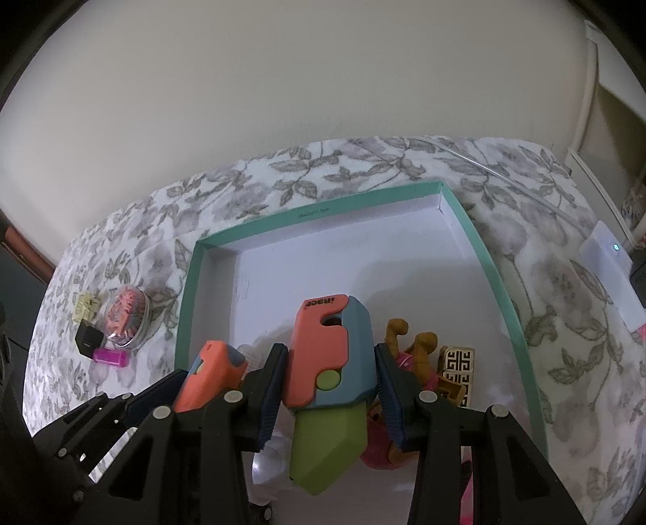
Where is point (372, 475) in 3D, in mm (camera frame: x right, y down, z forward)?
(28, 116, 117)

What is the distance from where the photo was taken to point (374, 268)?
7.37 inches

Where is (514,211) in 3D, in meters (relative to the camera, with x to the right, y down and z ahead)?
(0.185, -0.072, 0.187)

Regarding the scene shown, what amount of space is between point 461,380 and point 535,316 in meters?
0.091

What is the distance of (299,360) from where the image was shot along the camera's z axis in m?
0.107

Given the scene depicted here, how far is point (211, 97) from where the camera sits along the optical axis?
256 mm

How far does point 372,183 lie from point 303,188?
0.249 feet

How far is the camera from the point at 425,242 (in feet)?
0.620

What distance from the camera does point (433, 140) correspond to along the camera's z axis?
262mm

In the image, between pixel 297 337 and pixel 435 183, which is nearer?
pixel 297 337

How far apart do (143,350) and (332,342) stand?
0.710ft

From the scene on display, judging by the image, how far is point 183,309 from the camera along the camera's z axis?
174 millimetres

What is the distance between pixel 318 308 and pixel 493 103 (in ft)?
1.221

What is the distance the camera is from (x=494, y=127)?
25.1 centimetres

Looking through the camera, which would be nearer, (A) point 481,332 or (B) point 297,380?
(B) point 297,380

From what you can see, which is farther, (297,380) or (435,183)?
(435,183)

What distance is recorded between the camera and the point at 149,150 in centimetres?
31.7
